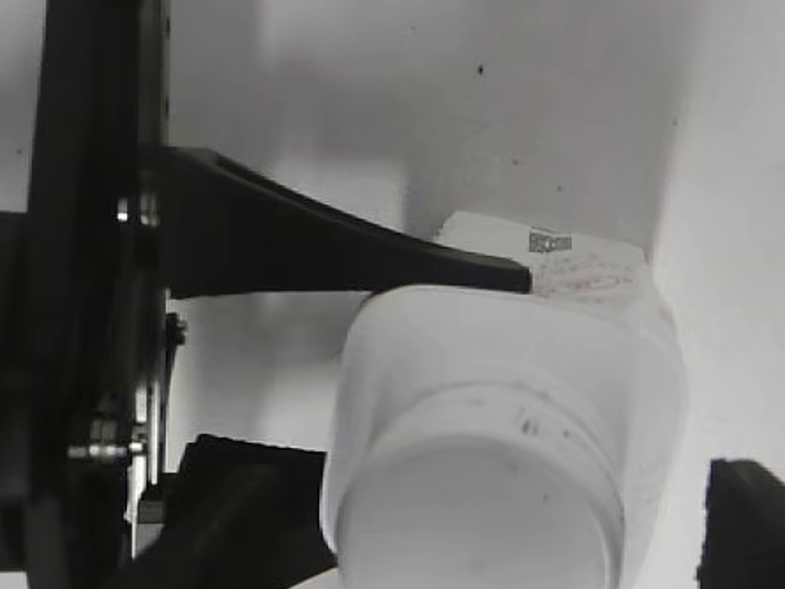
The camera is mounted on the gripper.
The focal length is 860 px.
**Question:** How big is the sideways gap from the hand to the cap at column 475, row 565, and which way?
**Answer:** 0.3 centimeters left

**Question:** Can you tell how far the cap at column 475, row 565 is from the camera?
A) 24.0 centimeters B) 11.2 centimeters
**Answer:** B

